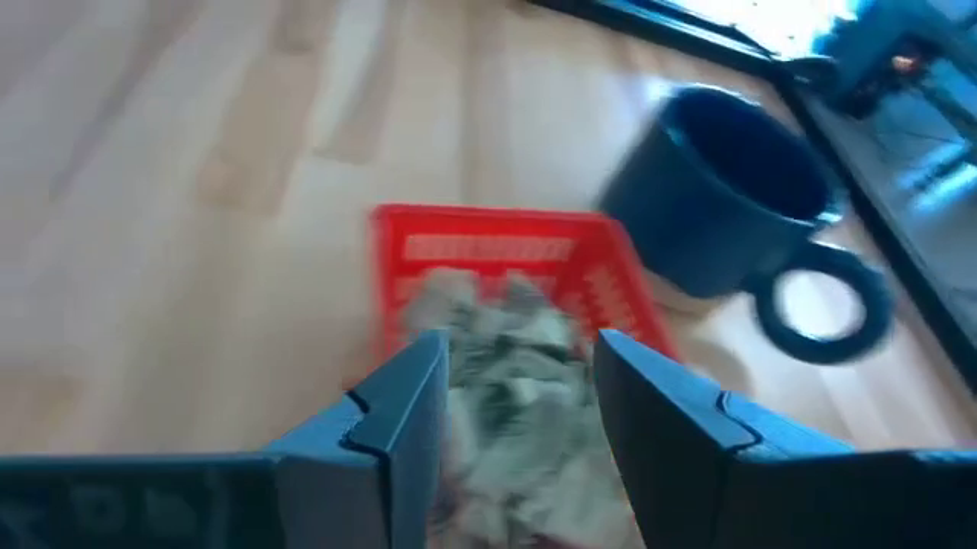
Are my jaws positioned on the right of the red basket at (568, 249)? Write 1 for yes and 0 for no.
0

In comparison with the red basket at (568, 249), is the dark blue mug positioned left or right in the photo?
right

